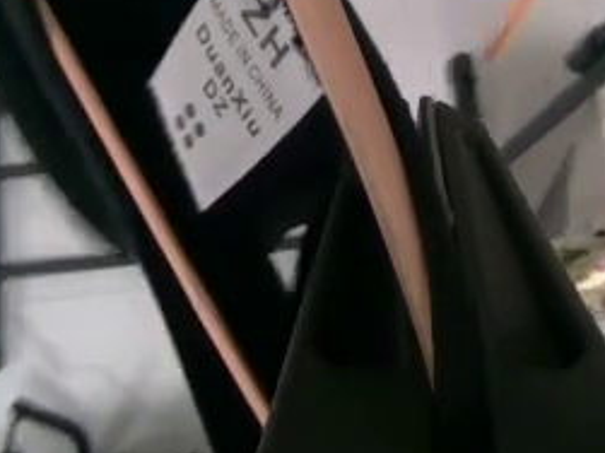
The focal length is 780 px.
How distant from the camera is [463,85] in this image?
1200 mm

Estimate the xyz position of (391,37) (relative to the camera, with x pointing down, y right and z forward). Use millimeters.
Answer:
(-304, 145, 1229)

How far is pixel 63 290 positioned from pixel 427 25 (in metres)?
0.685

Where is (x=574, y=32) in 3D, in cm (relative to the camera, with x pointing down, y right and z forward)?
(-32.3, 45.6, 125.4)

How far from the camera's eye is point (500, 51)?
1234mm

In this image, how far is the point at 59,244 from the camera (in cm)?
113.5

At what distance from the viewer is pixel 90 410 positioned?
3.603ft

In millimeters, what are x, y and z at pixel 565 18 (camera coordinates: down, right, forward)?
(-348, 441, 1257)

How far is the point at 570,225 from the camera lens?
0.844 metres

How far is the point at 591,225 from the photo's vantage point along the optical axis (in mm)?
778

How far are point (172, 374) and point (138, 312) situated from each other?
99 mm

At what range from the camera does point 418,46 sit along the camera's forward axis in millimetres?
1229

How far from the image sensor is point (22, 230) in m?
1.134

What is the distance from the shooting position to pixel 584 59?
0.750 metres
